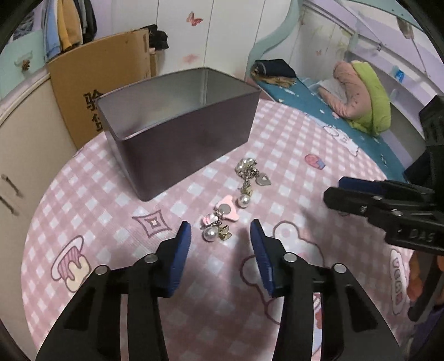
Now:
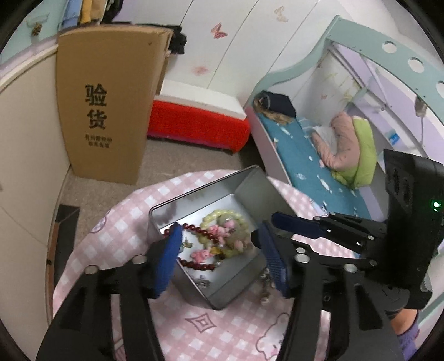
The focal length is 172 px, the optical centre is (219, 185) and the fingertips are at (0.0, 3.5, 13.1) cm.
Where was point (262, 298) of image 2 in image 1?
[242, 196]
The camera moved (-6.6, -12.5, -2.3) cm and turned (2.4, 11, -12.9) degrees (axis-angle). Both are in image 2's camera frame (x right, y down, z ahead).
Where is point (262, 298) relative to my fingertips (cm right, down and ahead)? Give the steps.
In image 1: (242, 196)
Lens distortion: too large to triangulate
Depth ≈ 17.6 cm
Right of the camera ≈ 5.5 cm
Down from the camera ≈ 14.1 cm
From the fingertips = (right, down, depth) - fingertips = (5.5, 14.1, 17.6) - (0.0, 3.5, 13.1) = (5.5, 10.6, 4.5) cm
If I closed now, would that point be between the fingertips? no
